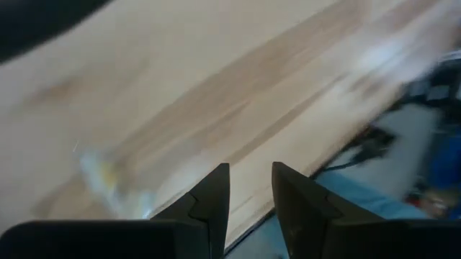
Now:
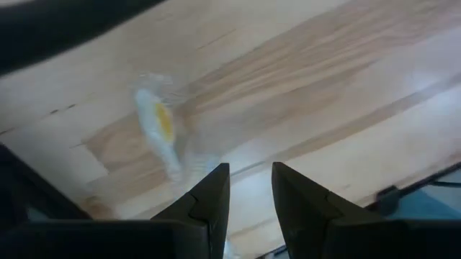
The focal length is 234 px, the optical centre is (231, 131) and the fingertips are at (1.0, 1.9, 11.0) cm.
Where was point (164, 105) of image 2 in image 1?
[106, 162]
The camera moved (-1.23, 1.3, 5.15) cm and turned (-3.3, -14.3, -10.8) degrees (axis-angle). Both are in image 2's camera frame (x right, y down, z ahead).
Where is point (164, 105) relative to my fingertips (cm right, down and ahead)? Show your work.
Same point in image 1: (106, 162)
Lens distortion: small
With the camera's turn undone = (106, 162) rotated by (3.3, 14.3, 10.8) degrees = (172, 130)
Shift in y = 130 - 105 = 25 px
Pixels from centre = 130 - 131 = -1 px
Depth = (focal length * move down - pixels from centre * move ahead) / shift = (234 * 1.3 - (-1) * 5.15) / 25 = (304.2 - (-5.15)) / 25 = 309.35 / 25 = 12.4 cm
Right of the camera = (x - centre x) * depth / focal length = (164 - 231) * 12.4 / 234 = -3.6 cm
Down from the camera = (y - centre y) * depth / focal length = (105 - 131) * 12.4 / 234 = -1.4 cm
From the fingertips = (right, down, depth) - fingertips = (-3.6, -1.4, 12.4) - (1.0, 1.9, 11.0) = (-4.6, -3.3, 1.4) cm
Between the fingers? no
